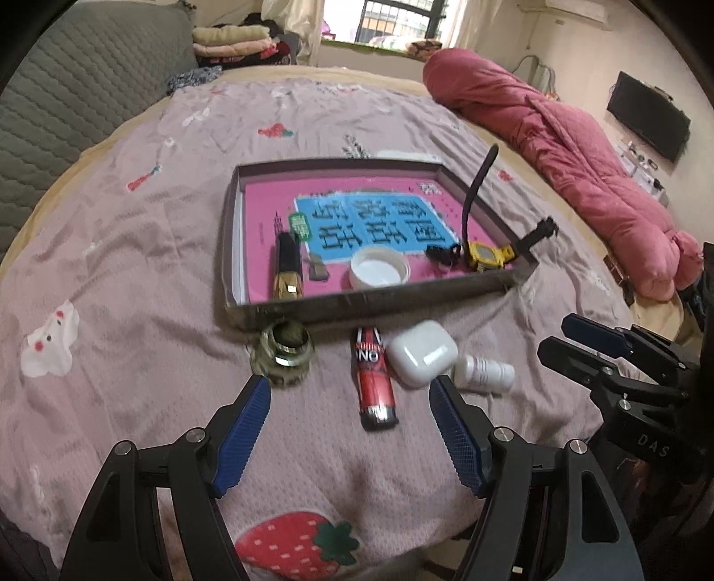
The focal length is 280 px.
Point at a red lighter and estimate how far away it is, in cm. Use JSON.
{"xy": [374, 380], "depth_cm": 18.9}
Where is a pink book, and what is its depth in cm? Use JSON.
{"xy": [384, 224], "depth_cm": 29.0}
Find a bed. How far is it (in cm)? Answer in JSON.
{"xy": [147, 250], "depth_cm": 22.6}
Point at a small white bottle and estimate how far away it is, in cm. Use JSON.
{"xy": [484, 373], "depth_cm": 18.8}
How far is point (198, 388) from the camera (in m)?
0.157
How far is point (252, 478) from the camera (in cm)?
13.5
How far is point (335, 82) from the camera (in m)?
0.877
